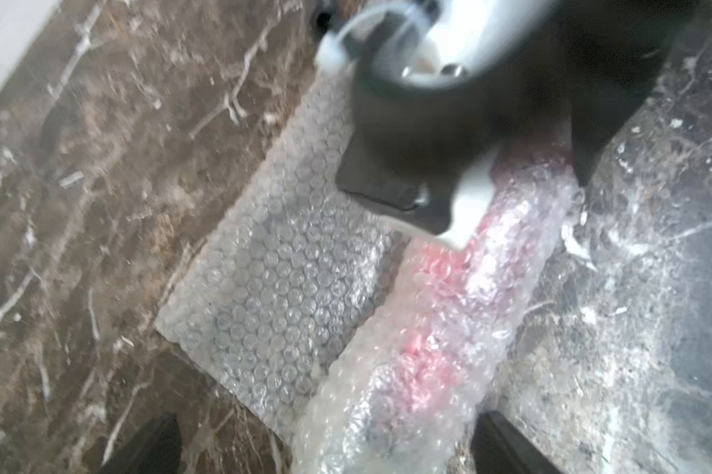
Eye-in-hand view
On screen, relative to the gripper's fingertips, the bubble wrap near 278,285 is higher.
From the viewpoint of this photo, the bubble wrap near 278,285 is 23.7 cm away.
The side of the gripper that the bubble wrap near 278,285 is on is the left.
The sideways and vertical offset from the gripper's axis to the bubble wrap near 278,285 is 3.1 cm to the left and 5.1 cm down.
